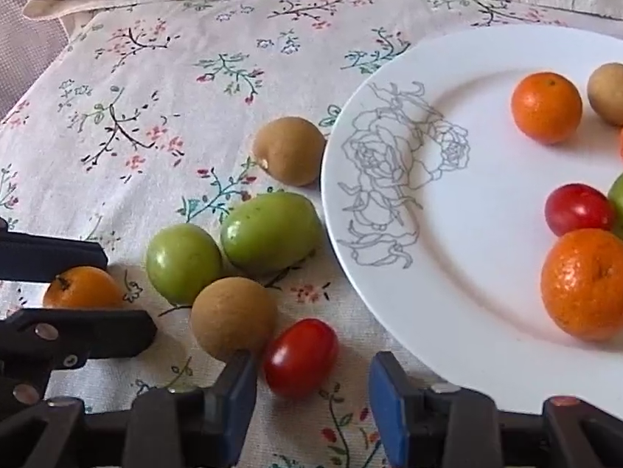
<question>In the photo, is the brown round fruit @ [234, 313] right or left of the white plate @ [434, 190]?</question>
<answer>Left.</answer>
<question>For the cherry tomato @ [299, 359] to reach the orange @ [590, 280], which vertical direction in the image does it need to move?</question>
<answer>Up.</answer>
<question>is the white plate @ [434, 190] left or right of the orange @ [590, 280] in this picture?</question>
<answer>Left.</answer>
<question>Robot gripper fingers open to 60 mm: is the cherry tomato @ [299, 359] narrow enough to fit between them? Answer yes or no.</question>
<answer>Yes.</answer>
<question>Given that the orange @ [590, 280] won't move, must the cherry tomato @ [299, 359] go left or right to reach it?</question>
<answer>Right.</answer>
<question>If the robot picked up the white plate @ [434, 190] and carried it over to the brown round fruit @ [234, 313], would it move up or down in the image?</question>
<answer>Down.</answer>
